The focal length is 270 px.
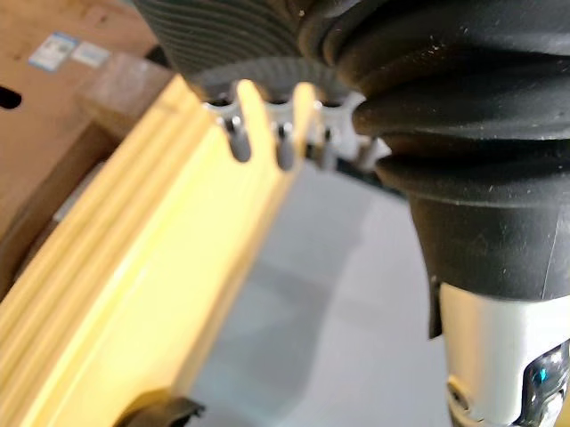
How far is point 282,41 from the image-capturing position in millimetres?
74

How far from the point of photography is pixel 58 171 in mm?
341

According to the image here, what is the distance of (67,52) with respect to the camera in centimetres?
38.2

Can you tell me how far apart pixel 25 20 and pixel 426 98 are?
606 mm

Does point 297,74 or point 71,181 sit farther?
point 71,181

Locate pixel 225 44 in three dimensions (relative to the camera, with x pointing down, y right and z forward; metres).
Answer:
(-0.052, -0.020, 0.080)

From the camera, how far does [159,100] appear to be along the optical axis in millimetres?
213

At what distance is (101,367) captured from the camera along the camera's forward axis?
0.191m

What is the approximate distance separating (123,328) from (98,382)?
4.2cm

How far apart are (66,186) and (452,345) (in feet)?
1.482

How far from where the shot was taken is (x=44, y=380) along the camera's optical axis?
144 millimetres

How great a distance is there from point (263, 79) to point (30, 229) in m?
0.395

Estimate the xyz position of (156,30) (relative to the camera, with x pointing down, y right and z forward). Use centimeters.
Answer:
(-5.8, -4.2, 8.1)

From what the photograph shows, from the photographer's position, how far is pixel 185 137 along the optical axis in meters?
0.201

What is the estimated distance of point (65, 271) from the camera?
0.164 metres

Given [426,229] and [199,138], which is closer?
[426,229]

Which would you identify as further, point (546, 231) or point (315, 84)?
point (315, 84)

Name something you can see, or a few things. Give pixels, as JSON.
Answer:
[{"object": "brown board", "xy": [45, 99]}]
